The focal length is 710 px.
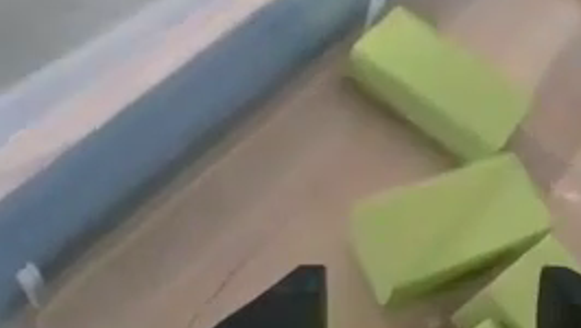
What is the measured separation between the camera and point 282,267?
215mm

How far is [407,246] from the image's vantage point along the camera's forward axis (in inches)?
7.93

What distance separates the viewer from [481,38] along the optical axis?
271mm

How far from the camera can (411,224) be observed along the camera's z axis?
20.5 cm

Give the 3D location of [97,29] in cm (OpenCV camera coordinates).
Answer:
(-33.0, -23.3, 128.8)

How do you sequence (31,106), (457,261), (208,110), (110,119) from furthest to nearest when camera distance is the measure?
(208,110)
(457,261)
(110,119)
(31,106)

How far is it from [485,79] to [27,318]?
159 mm

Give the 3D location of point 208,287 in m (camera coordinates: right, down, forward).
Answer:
(-0.023, 0.036, 0.209)

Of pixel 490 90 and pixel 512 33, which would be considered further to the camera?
pixel 512 33

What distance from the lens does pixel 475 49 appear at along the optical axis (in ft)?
0.878

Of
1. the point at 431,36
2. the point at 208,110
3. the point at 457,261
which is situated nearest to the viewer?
the point at 457,261

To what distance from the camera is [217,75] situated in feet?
0.677

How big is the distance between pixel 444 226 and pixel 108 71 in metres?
0.103

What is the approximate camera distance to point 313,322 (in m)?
0.085

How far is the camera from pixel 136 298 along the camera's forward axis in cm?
20.5

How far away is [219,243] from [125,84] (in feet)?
0.213

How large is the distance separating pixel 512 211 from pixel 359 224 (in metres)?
0.047

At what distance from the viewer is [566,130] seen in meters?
0.255

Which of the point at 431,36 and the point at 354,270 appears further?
the point at 431,36

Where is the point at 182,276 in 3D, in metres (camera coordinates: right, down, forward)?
(-0.030, 0.033, 0.210)

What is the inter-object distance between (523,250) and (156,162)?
11.3cm

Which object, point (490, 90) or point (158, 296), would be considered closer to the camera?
point (158, 296)

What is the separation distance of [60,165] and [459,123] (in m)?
0.124
